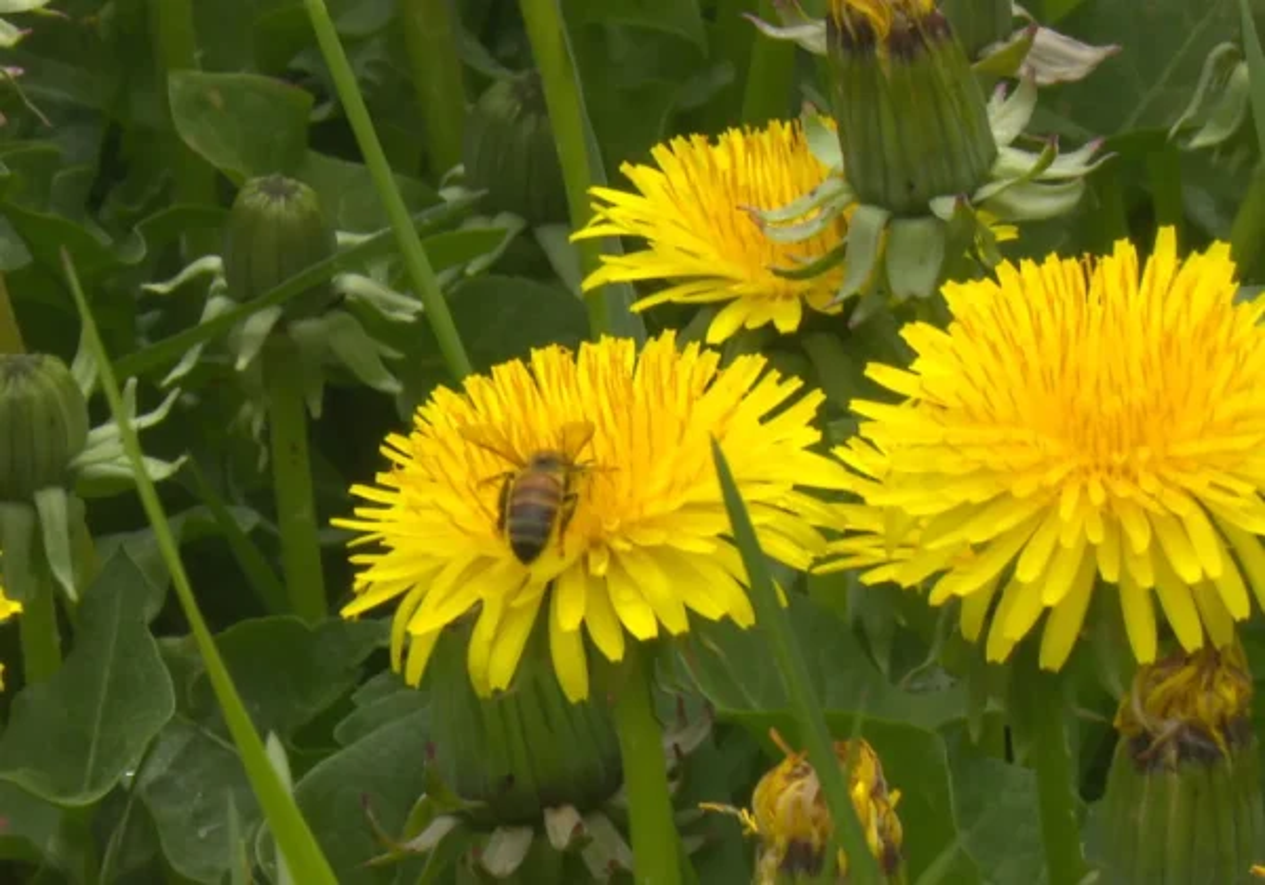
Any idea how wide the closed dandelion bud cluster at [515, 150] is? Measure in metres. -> 0.010 metres
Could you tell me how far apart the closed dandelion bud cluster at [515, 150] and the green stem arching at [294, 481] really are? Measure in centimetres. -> 4.4 centimetres
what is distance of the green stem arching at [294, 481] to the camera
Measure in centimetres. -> 36.9 centimetres
